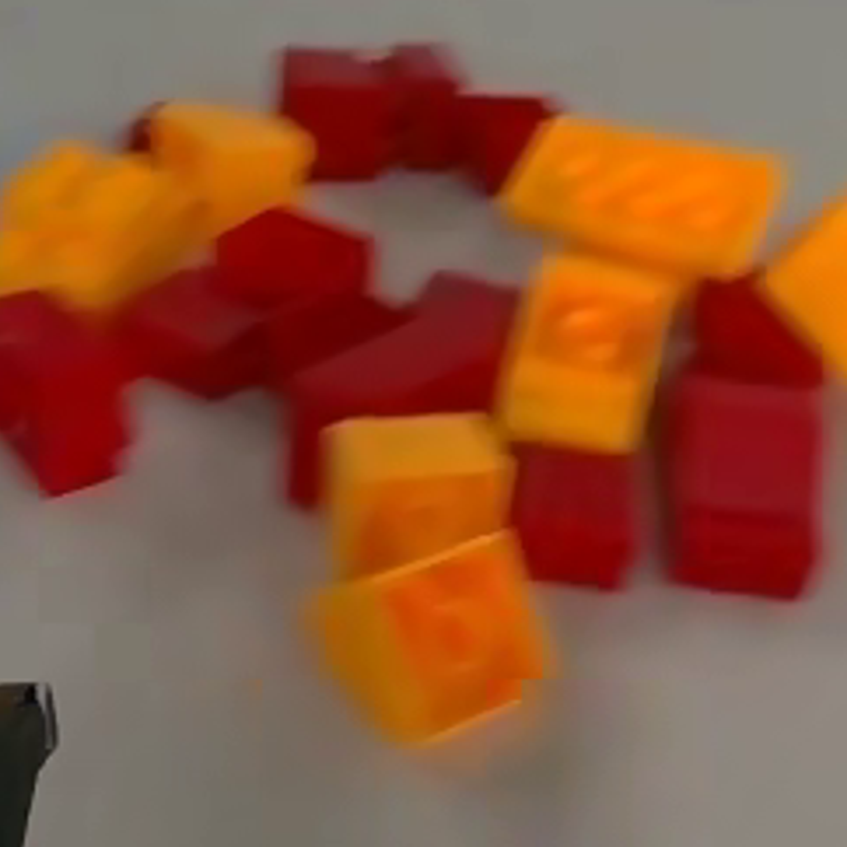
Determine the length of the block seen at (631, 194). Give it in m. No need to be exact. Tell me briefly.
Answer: The length of the block seen at (631, 194) is about 0.06 m.
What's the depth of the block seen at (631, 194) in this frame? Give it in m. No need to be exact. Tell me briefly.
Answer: From the viewpoint of this photo, the block seen at (631, 194) is 0.34 m away.
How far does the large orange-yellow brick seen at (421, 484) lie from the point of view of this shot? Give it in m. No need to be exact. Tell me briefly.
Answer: The distance between the lens and the large orange-yellow brick seen at (421, 484) is 0.26 m.
